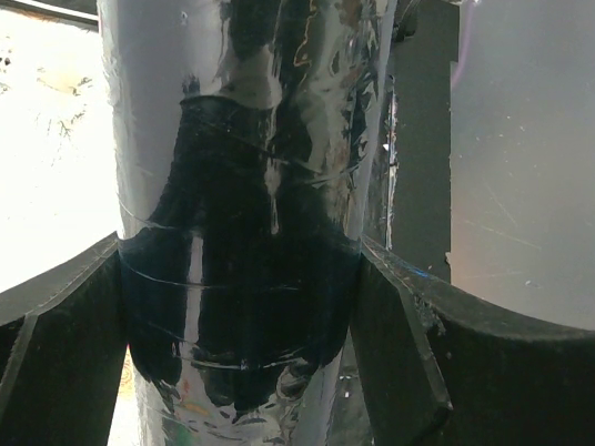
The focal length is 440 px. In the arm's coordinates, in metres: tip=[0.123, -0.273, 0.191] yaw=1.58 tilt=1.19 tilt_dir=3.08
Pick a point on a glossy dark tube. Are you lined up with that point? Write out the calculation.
Glossy dark tube: at (248, 21)
Where the gripper would land if lowered straight down: (241, 236)
Offset right in the image ≈ -0.014 m
Offset up in the image ≈ 0.019 m
Image right, in the arm's axes = (cos(yaw), sin(yaw)) = (cos(1.58), sin(1.58)) = (-0.009, 1.000)
Image up, in the arm's axes = (-sin(yaw), cos(yaw)) = (-1.000, -0.009)
Move = offset right × image right + offset up × image up = -0.014 × (-0.009, 1.000) + 0.019 × (-1.000, -0.009) = (-0.019, -0.014) m
Target = tip + move = (0.123, -0.273) + (-0.019, -0.014) = (0.104, -0.287) m
Length of the move = √((-0.019)² + (-0.014)²) = 0.024 m
Lined up (within 0.02 m)? 0.024 ≥ 0.02, so no
